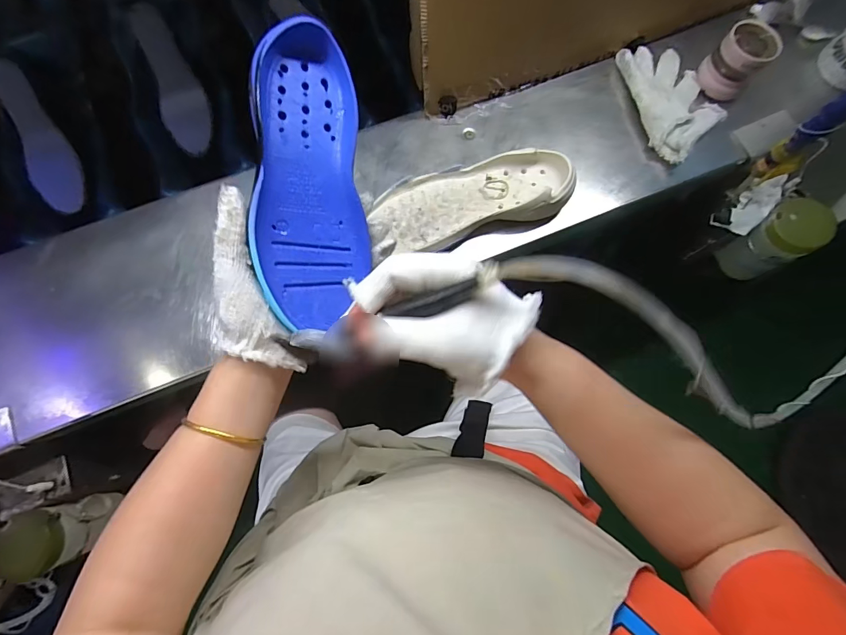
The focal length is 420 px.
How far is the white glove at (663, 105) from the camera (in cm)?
57.6
